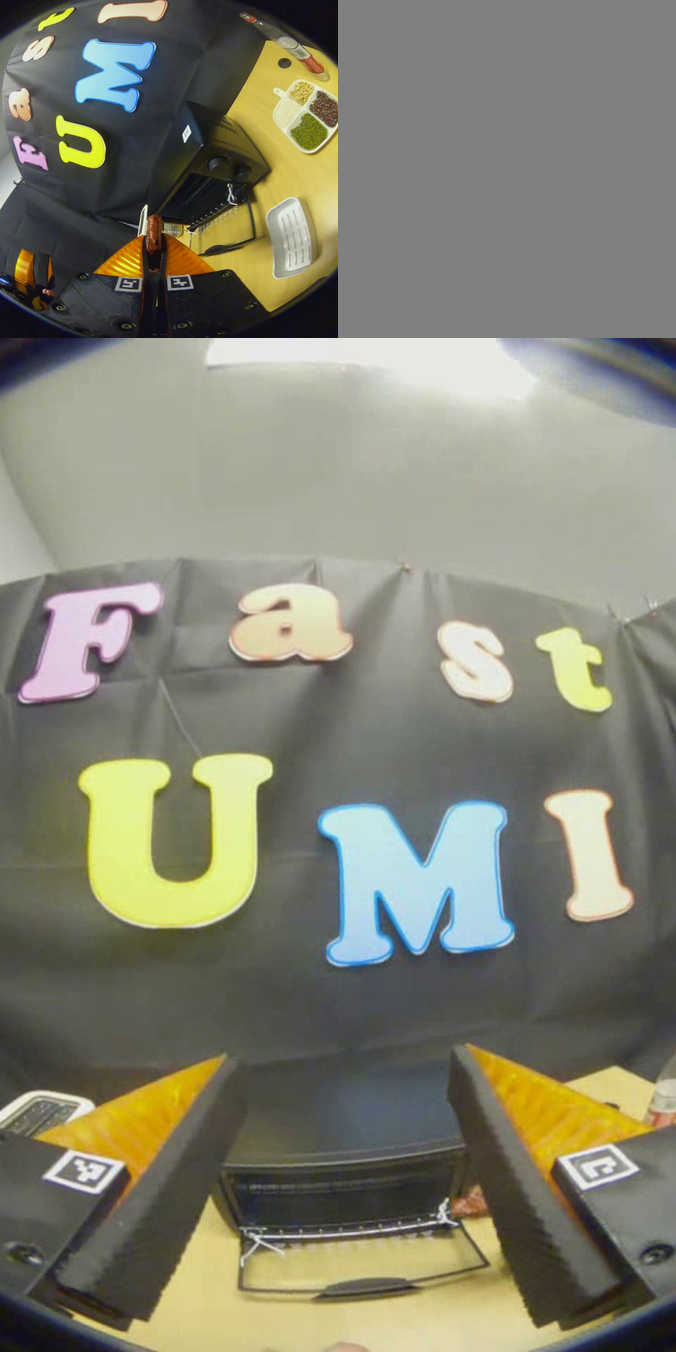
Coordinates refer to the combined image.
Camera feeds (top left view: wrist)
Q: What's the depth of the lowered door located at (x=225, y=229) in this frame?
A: 38.0 centimetres.
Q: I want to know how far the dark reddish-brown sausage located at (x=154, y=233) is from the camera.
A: 10.7 centimetres.
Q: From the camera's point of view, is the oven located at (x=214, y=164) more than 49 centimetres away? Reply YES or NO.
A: NO.
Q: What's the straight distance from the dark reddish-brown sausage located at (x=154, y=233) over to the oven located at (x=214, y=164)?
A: 17.8 centimetres.
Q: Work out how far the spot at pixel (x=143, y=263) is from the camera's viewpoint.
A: 7.8 centimetres.
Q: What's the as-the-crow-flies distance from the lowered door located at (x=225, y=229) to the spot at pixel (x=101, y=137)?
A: 62.5 centimetres.
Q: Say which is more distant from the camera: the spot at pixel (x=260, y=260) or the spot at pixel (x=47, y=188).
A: The spot at pixel (x=47, y=188).
